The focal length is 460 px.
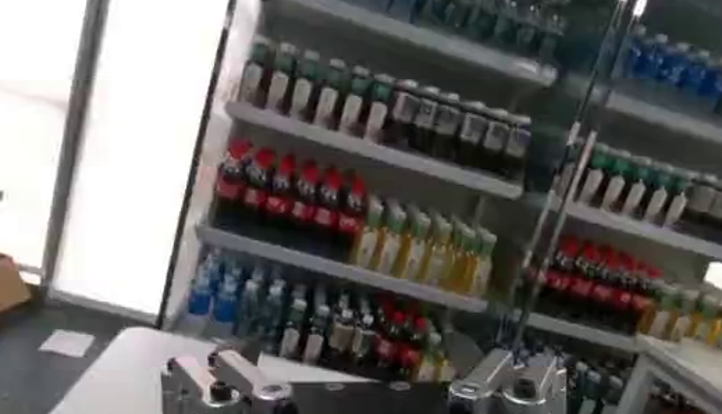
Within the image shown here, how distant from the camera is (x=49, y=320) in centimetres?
176.8

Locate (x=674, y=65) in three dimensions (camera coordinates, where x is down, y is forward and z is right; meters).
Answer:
(-0.420, 1.447, 0.932)

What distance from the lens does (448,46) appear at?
1.321m

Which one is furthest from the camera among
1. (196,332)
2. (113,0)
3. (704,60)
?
(113,0)

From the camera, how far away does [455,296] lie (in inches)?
54.08

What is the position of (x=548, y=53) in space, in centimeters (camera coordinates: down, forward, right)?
(-45.4, 141.5, 55.3)

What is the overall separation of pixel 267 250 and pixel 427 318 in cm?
60.4

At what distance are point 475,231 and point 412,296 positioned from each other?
11.47 inches

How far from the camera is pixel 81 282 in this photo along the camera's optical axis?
186.4 centimetres

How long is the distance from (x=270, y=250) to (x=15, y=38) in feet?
4.618

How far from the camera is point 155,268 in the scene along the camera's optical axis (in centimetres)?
189.0

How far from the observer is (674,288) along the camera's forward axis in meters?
1.513

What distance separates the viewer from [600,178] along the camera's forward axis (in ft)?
4.722

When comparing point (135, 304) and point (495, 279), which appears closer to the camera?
point (495, 279)

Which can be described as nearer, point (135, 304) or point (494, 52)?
point (494, 52)

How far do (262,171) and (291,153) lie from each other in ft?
0.948

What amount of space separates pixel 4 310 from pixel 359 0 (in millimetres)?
1791

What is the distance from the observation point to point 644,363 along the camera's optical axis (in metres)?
1.300

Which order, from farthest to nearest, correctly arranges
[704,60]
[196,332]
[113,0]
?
1. [113,0]
2. [704,60]
3. [196,332]

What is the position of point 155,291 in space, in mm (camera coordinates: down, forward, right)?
(362, 1906, -888)

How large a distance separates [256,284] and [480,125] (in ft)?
2.633

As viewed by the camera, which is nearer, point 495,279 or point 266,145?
point 495,279

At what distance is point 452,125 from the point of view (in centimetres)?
136.5
